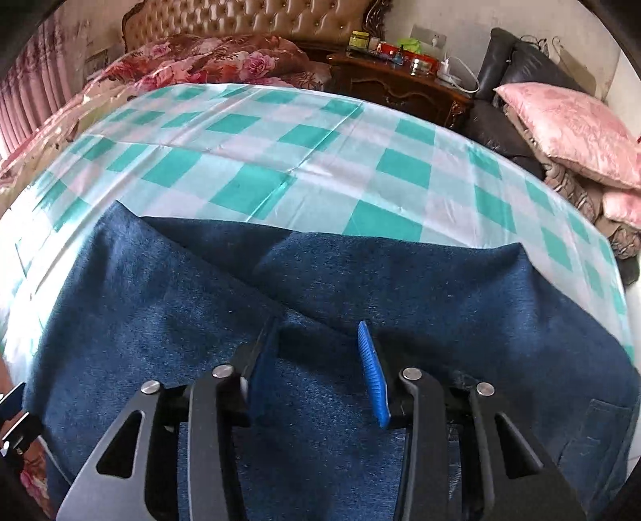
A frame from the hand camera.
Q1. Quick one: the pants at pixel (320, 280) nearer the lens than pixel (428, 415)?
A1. no

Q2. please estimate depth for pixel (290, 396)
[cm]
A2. Pixel (290, 396) lies at roughly 10.4 cm from the camera.

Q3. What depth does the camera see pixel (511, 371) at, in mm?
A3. In this image, the depth of pixel (511, 371) is roughly 113 mm.

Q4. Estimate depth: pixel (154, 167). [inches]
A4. Measured from the camera, pixel (154, 167) is 8.4 in away.

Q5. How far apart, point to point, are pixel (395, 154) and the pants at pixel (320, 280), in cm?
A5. distance from pixel (395, 154) to the pants at pixel (320, 280) is roughly 19.2 cm

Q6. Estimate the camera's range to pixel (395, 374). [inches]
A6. Looking through the camera, pixel (395, 374) is about 3.0 in away.

